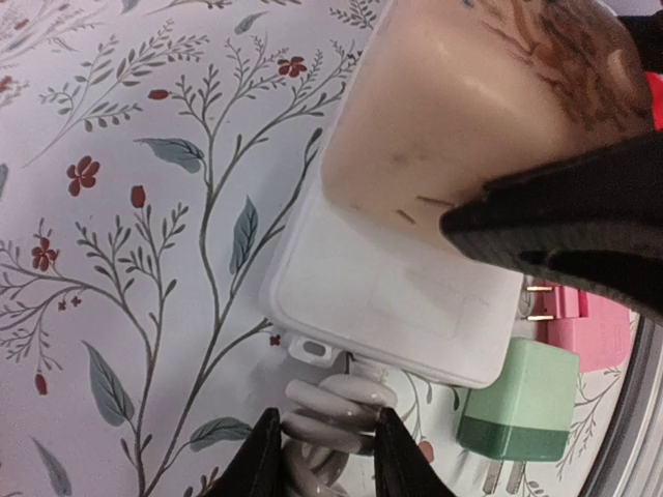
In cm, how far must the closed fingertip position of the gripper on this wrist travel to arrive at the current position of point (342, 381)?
1.4

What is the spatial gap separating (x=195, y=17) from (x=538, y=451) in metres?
0.248

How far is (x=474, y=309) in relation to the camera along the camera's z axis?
99 millimetres

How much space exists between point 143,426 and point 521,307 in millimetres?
158

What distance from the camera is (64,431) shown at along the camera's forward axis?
0.092 metres

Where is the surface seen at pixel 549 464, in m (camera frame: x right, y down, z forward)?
(0.105, 0.105, 0.122)

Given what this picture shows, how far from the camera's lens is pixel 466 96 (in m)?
0.037

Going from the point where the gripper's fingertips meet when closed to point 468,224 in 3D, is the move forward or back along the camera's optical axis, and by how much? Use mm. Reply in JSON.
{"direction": "back", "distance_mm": 38}

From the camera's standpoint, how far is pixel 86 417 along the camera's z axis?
9.6cm

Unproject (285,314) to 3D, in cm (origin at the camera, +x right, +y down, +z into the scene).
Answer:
(-1.1, 1.8, 8.8)

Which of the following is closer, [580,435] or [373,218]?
[373,218]

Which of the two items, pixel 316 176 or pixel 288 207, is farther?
pixel 288 207

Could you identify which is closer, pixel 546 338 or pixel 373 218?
pixel 373 218

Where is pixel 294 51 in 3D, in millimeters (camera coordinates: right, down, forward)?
(-16, -93, 154)

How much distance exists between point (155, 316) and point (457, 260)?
0.101 meters

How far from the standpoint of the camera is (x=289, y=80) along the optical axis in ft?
0.486

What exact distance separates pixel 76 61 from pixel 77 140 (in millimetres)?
52

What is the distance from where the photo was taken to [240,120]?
13.8 cm

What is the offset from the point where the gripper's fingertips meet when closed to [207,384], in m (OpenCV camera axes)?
(-0.041, -0.005, 0.017)

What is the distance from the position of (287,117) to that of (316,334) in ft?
0.309

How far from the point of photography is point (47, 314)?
102mm

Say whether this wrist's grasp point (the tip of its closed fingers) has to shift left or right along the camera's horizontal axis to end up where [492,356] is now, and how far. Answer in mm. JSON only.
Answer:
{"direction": "right", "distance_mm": 51}

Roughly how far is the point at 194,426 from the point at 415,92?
0.387 ft

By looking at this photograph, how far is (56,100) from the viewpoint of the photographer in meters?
0.124

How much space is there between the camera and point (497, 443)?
0.319 feet
